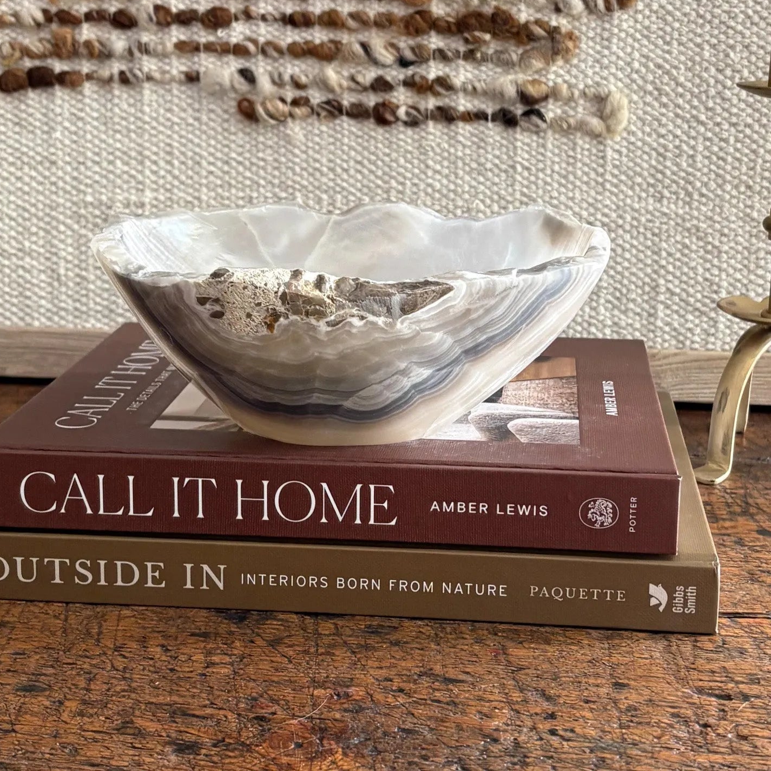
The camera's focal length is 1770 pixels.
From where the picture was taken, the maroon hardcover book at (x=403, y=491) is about sixty-six centimetres away.
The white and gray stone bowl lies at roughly sixty-four centimetres from the camera.
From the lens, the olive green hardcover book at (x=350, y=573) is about sixty-six centimetres away.
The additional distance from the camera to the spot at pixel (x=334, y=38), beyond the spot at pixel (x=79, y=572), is twenty-three centimetres.
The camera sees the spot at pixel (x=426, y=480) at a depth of sixty-six centimetres.
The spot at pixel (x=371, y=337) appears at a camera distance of sixty-four centimetres.
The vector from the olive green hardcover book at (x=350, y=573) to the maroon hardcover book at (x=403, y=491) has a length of four centimetres.
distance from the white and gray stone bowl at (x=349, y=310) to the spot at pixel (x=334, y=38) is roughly twenty-nine centimetres
